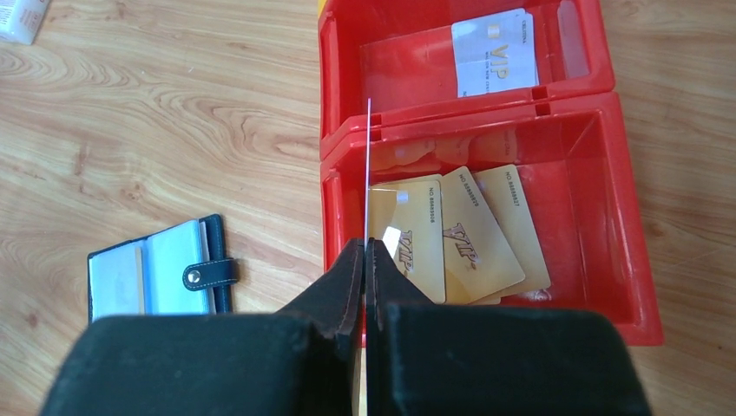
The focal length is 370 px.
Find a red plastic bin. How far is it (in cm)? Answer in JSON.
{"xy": [387, 58], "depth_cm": 30.6}
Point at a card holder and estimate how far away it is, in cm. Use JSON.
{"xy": [164, 273], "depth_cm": 32.4}
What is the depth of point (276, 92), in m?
0.337
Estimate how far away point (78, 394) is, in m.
0.030
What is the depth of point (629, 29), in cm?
25.7
